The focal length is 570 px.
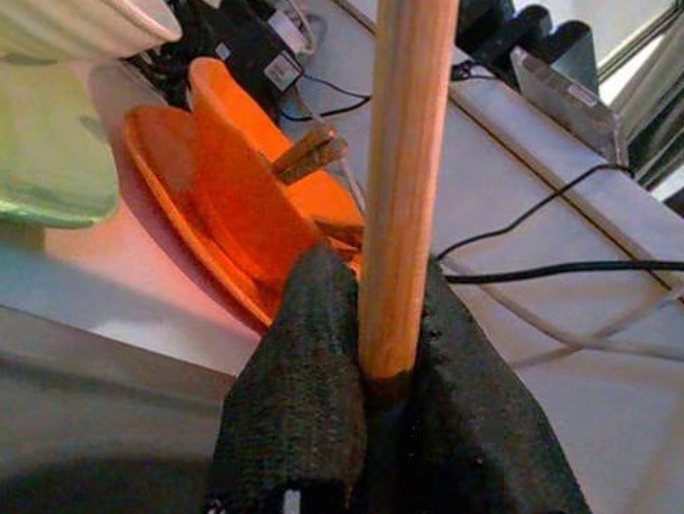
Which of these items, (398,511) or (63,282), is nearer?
(398,511)

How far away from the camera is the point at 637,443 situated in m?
0.389

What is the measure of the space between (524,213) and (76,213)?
0.386 metres

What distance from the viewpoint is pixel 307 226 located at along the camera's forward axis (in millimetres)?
262

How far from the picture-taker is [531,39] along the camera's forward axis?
61.4 cm

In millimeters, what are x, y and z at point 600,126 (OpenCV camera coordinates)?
(199, -101, 432)

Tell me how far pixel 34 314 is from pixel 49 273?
22mm

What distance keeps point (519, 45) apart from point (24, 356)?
24.07 inches

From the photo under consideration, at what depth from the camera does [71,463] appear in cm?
13.9

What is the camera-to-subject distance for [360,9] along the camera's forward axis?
2.176 feet

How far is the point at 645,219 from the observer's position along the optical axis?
1.395 ft

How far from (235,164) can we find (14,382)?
15.0 cm

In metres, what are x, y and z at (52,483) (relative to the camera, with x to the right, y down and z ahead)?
(-0.070, 0.054, 0.134)

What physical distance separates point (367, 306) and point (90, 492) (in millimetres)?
117

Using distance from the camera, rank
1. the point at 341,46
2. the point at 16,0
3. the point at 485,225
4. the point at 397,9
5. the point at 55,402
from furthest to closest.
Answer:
the point at 341,46 > the point at 485,225 > the point at 16,0 > the point at 55,402 > the point at 397,9

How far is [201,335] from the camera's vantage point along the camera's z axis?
0.235 meters

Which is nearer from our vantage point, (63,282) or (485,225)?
(63,282)

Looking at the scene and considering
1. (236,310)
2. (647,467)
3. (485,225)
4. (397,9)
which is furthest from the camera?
(485,225)

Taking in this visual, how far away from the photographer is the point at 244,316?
0.279m

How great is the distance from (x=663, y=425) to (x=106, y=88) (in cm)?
43.3

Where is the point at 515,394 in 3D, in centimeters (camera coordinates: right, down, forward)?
(2.0, 1.6, 6.7)

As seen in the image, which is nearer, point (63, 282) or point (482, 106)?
point (63, 282)

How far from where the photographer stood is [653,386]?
1.291 feet
